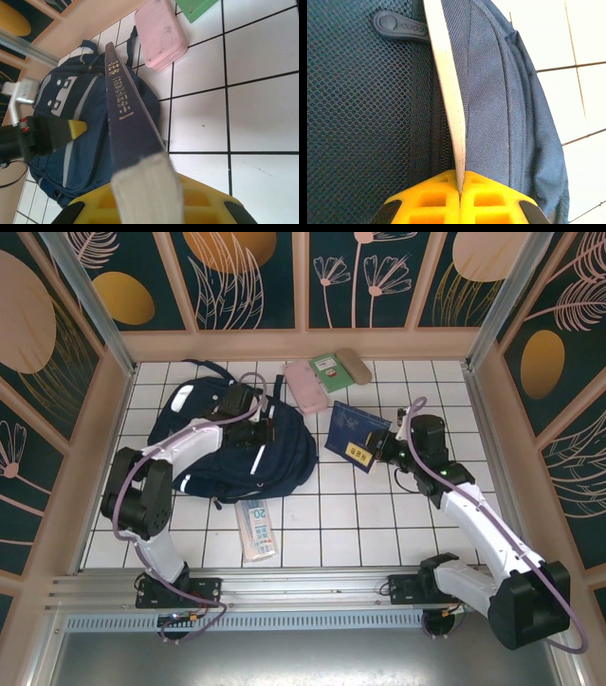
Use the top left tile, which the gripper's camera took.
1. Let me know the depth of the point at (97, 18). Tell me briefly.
About 0.592 m.
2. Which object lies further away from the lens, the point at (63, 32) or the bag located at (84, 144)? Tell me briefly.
The point at (63, 32) is the farther one.
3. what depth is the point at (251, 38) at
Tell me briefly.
0.279 m, roughly.
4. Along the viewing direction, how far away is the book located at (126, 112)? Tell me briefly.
Estimated at 0.073 m.
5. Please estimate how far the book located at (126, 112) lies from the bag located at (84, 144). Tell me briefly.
Roughly 0.290 m in a straight line.
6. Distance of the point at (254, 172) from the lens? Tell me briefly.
About 0.225 m.
